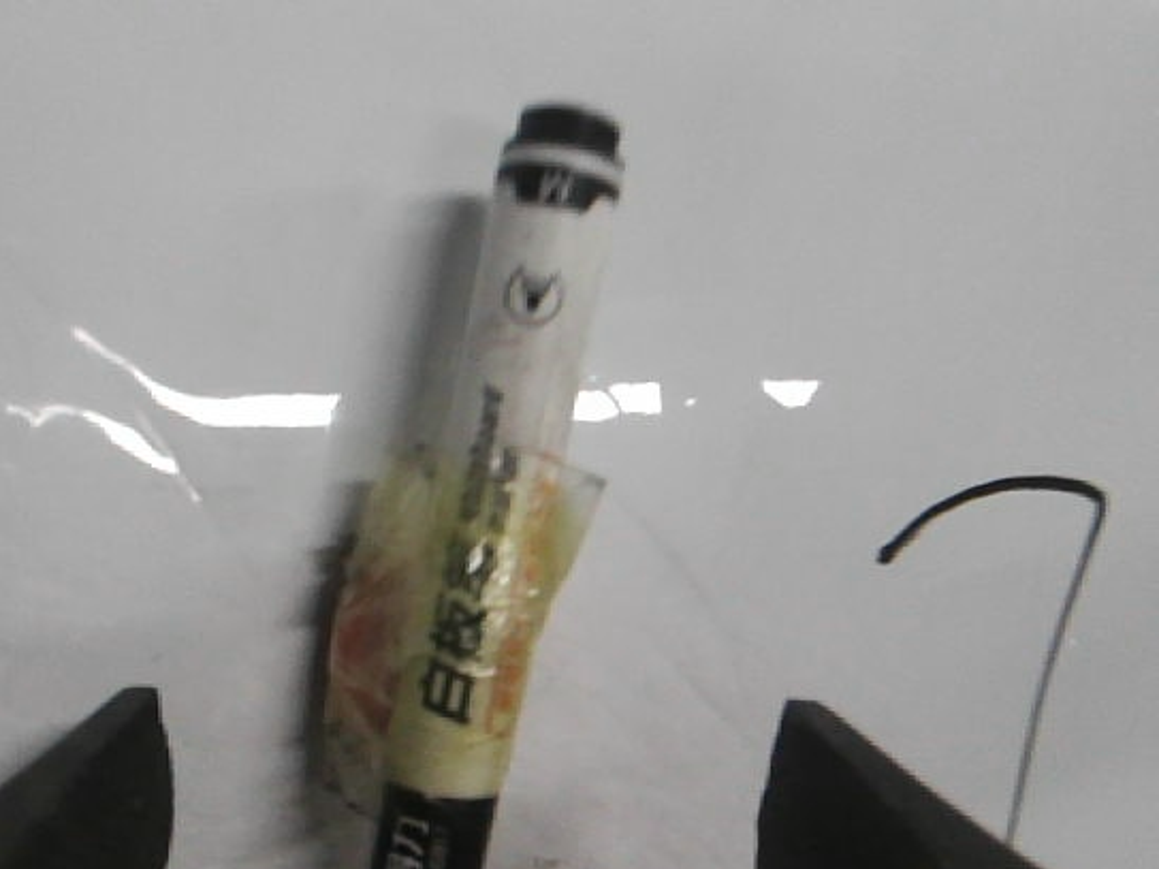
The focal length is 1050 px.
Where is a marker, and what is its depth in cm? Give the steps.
Position in the image: (498, 468)
Endpoints: (426, 558), (556, 579)
Size in pixels = sqrt((556 - 426)^2 + (579 - 558)^2) = 132 px
Real size: about 1.6 cm
Depth = focal length * real size / size in pixels = 1050 * 1.6 / 132 = 12.7 cm
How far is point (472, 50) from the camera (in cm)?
13.5
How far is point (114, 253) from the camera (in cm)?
12.1
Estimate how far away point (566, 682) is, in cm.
15.7
